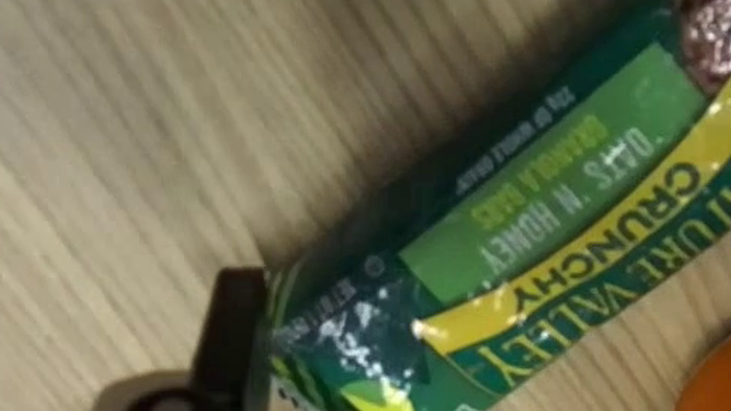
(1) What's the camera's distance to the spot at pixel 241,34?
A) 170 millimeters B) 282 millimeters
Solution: A)
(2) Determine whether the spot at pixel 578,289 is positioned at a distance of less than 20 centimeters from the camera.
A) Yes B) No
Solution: A)
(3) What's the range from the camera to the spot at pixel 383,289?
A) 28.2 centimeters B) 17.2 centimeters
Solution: B)
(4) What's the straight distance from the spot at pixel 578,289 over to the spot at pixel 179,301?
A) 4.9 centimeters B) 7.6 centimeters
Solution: B)
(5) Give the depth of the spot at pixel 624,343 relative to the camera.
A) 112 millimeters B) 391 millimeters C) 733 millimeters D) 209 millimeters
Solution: D)
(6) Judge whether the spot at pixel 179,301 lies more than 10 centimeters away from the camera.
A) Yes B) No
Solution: A)
